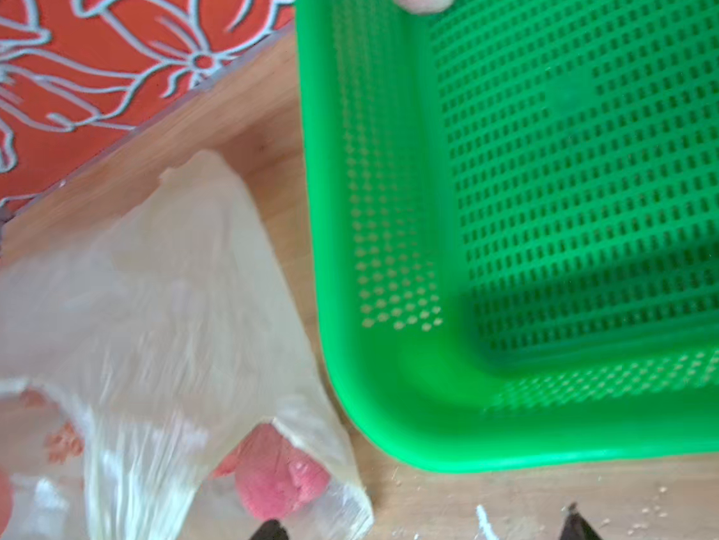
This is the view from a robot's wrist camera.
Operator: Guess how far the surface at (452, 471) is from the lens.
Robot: 0.165 m
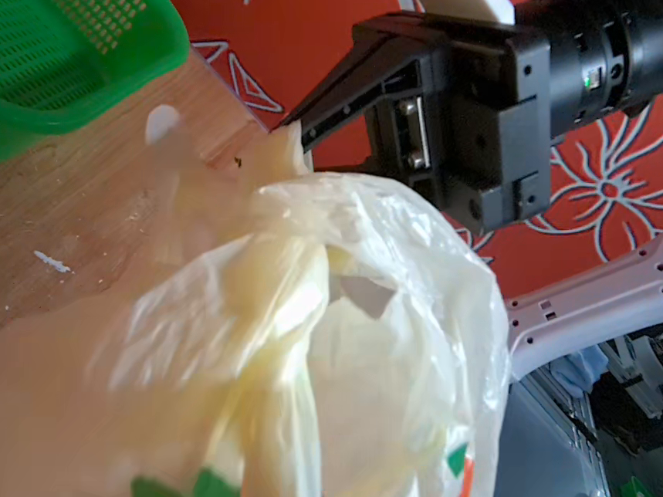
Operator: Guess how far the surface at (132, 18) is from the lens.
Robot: 0.490 m
